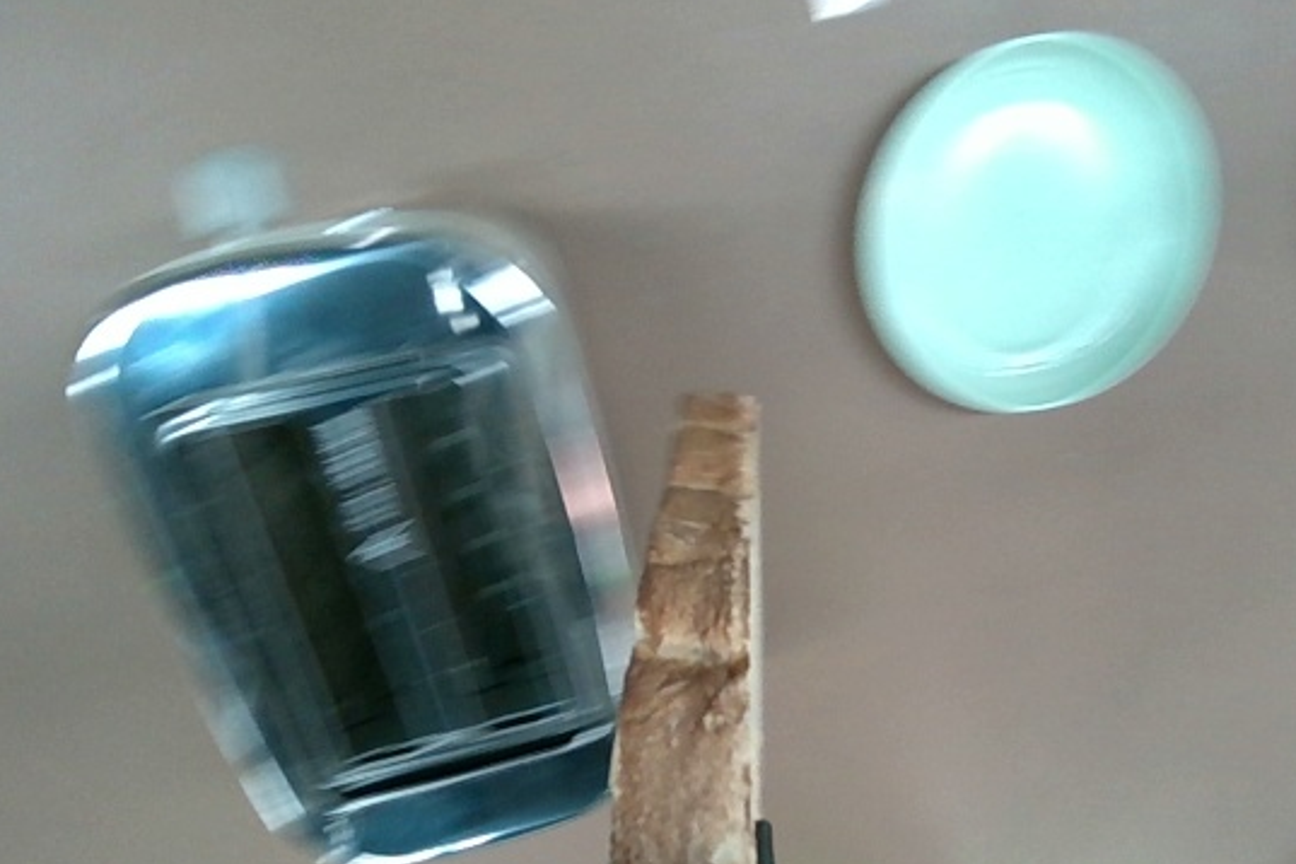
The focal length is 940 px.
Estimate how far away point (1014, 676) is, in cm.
63.9
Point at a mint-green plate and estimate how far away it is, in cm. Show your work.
Location: (1041, 220)
Edges: (1038, 34), (1038, 411)
Apparent size = 411 − 34 = 377 px
Real size ≈ 20.1 cm
Depth = focal length × real size ÷ apparent size = 940 × 20.1 ÷ 377 = 50.1 cm
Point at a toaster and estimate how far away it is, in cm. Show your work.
Location: (365, 585)
Edges: (285, 232), (456, 848)
Apparent size = √((456 − 285)² + (848 − 232)²) = 639 px
Real size ≈ 24.5 cm
Depth = focal length × real size ÷ apparent size = 940 × 24.5 ÷ 639 = 36.0 cm
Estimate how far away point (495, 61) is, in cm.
45.0
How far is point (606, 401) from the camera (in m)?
0.517
